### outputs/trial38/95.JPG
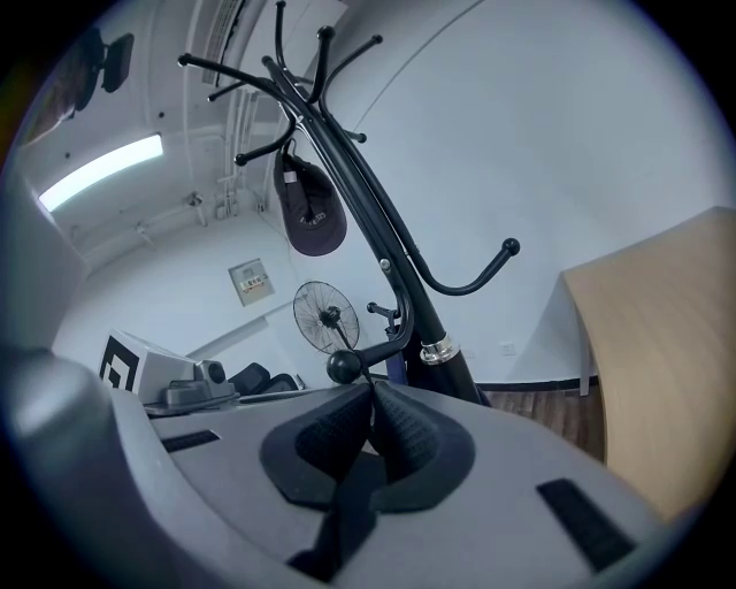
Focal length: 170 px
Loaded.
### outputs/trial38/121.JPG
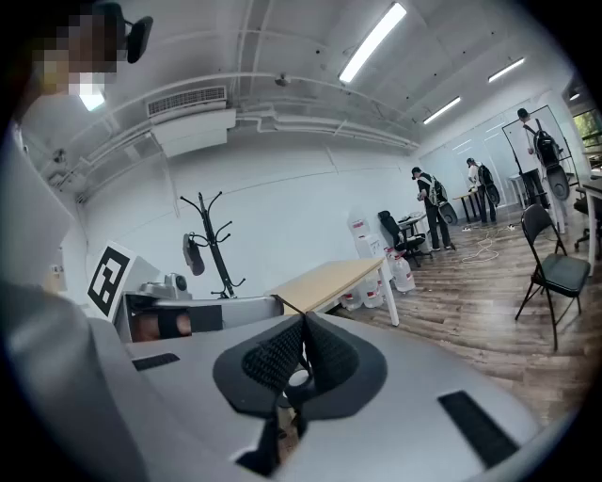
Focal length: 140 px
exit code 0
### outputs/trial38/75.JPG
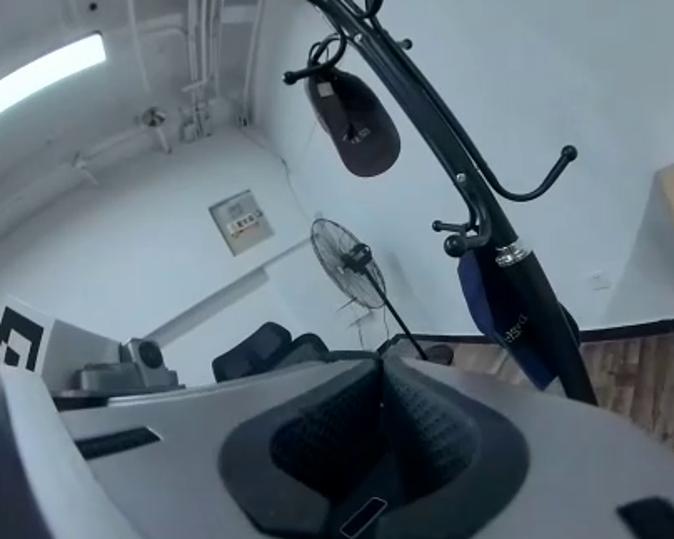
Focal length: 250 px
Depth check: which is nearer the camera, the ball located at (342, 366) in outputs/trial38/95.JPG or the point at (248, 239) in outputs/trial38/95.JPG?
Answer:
The ball located at (342, 366) in outputs/trial38/95.JPG is closer.
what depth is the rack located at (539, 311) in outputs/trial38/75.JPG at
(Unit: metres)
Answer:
Close to 0.30 metres.
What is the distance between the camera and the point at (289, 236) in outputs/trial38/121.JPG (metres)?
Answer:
Approximately 2.00 metres.
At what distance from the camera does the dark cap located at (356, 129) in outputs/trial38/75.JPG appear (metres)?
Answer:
Close to 0.52 metres.
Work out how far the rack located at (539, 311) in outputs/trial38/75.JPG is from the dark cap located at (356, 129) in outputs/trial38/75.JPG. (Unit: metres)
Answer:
That's roughly 0.51 metres.
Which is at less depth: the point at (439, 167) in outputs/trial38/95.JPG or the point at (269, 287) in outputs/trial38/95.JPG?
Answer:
The point at (439, 167) in outputs/trial38/95.JPG is closer to the camera.
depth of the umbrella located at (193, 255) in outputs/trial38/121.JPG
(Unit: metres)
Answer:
About 0.92 metres.
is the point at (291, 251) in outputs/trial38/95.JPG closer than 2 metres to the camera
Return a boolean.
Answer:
false
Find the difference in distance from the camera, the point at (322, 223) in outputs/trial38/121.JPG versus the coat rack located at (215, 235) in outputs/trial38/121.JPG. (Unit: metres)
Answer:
1.27 metres, approximately.
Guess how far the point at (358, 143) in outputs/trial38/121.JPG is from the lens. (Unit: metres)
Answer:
2.97 metres from the camera.
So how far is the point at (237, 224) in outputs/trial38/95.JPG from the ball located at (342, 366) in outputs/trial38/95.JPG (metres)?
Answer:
Best guess: 3.08 metres.
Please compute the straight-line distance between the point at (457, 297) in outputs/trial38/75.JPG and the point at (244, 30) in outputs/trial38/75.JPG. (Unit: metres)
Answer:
Somewhere around 2.86 metres.
